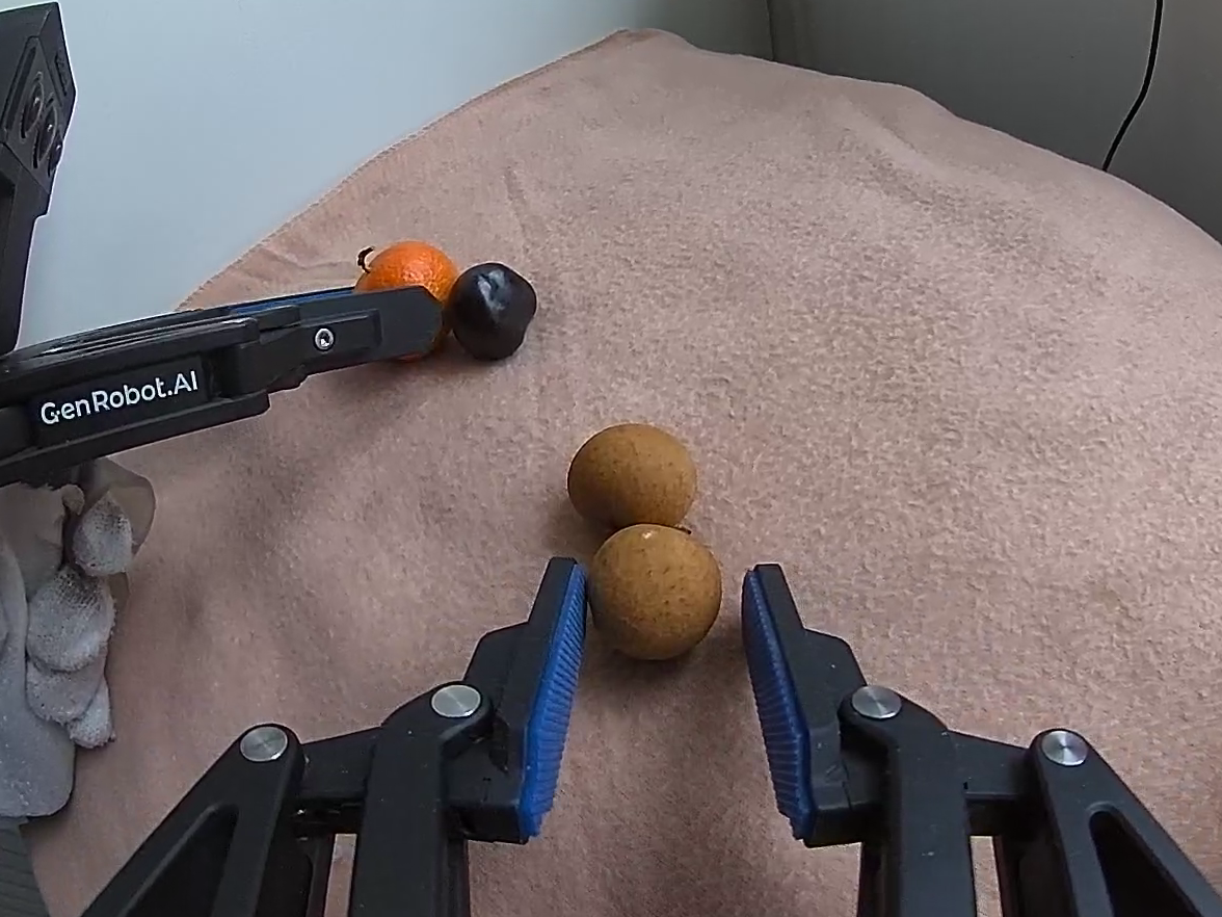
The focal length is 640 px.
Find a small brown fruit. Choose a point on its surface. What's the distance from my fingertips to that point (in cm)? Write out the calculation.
Where the fingertips would meet: at (662, 595), depth ≈ 12.9 cm
Small brown fruit: at (655, 585), depth ≈ 11.1 cm
Forward = object depth − fingertip depth = 11.1 − 12.9 = -1.8 cm
Right of the fingertips ≈ -0.1 cm
Down from the fingertips ≈ -0.7 cm
Distance = √(forward² + right² + down²) = √((-1.8)² + (-0.1)² + (-0.7)²) = 1.9 cm
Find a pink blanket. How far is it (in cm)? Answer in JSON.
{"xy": [1077, 472], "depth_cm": 12.7}
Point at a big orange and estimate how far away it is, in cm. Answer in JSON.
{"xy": [413, 261], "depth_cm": 17.6}
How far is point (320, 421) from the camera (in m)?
0.177
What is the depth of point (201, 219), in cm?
21.1
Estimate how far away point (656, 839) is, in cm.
9.9
